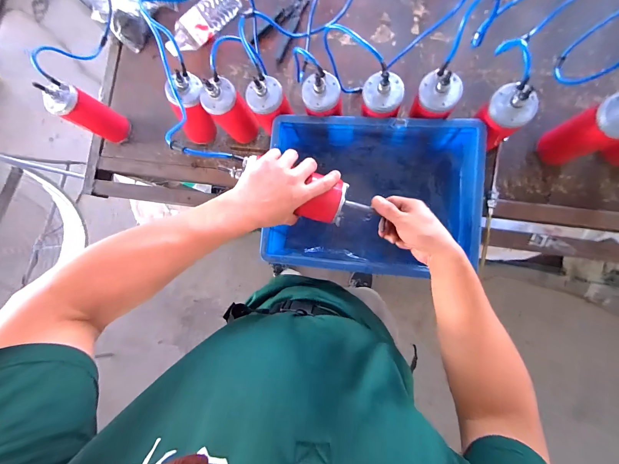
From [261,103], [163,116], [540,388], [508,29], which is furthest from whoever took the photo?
[540,388]

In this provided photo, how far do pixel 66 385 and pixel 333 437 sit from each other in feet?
0.71

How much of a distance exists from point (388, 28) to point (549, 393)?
1.69 m

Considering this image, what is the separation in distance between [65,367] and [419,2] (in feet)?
3.07

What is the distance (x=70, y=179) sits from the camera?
1508 millimetres

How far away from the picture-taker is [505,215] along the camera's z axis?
61.7 centimetres

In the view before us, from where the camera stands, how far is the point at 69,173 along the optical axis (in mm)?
1494

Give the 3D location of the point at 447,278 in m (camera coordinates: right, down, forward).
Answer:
(0.206, 0.070, 0.418)

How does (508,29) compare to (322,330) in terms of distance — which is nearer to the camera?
(322,330)

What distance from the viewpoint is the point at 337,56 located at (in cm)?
69.3

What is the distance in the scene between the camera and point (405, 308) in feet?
4.51

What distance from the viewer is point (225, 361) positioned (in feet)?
0.90

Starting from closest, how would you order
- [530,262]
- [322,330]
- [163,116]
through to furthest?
[322,330], [163,116], [530,262]

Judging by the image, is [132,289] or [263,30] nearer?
[132,289]

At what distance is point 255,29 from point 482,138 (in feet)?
1.89

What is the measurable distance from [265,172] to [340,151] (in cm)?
25.0

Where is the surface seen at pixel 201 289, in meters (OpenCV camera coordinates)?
(-0.571, 0.302, 1.485)

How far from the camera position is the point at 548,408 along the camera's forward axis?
1344mm

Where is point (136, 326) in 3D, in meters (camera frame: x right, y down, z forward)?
(-0.871, 0.475, 1.411)

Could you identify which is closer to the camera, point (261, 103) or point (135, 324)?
point (261, 103)

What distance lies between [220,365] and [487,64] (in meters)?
0.81

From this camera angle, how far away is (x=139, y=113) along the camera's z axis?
0.80 m

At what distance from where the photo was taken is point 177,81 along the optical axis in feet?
1.83
